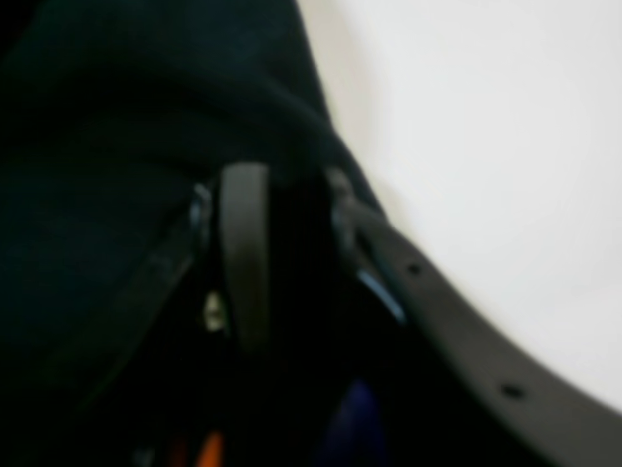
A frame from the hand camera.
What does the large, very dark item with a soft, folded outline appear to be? It appears to be a piece of dark fabric, possibly a garment.
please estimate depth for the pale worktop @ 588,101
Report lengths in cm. 13.1
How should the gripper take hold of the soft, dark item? Pinch a raised fold gently.
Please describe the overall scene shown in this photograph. A dark, soft-looking mass fills much of the view beside a plain, pale surface. Blurred dark gripper parts extend into the view from below, with small spots of orange and blue near the bottom. The image is dim and out of focus, so fine details cannot be made out.
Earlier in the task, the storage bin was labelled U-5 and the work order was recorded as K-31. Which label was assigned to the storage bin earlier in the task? The storage bin was labelled U-5.
